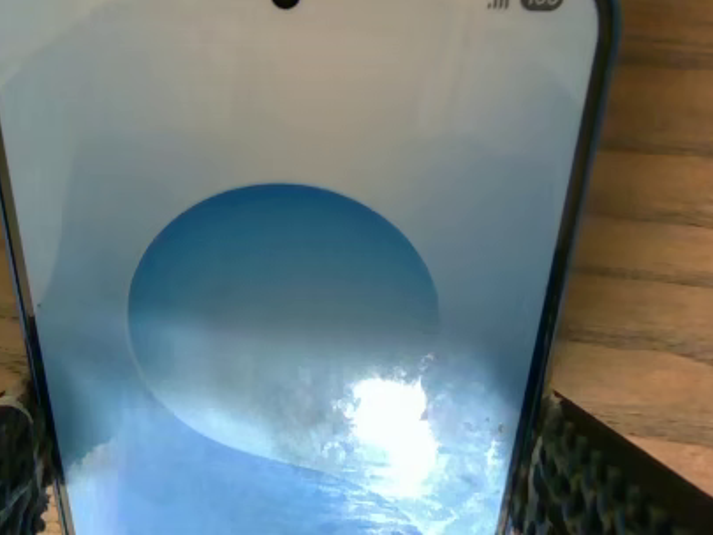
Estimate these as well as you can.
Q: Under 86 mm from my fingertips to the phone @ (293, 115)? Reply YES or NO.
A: YES
